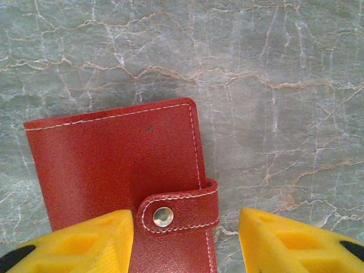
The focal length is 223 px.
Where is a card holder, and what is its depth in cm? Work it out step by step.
Pixel: (114, 165)
Endpoints: (46, 208), (217, 182)
Size in the image = √((217 - 46)² + (208 - 182)²) = 173 px
Physical size ≈ 8.0 cm
Distance = focal length × physical size / size in the image = 223 × 8.0 / 173 = 10.3 cm
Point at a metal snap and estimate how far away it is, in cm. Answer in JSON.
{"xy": [163, 216], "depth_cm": 10.4}
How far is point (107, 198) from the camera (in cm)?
10.1
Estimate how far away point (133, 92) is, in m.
0.110
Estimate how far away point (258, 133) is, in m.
0.125
